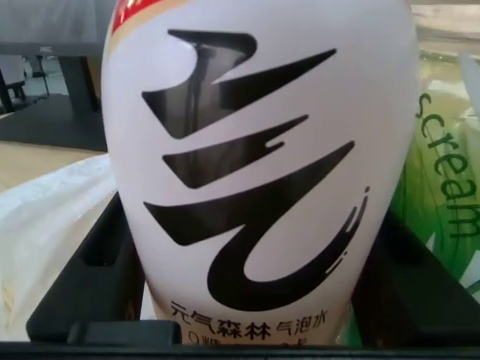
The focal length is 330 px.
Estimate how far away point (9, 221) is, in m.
0.143
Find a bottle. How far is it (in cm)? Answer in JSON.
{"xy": [262, 89], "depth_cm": 5.2}
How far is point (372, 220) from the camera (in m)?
0.070
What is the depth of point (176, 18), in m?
0.052
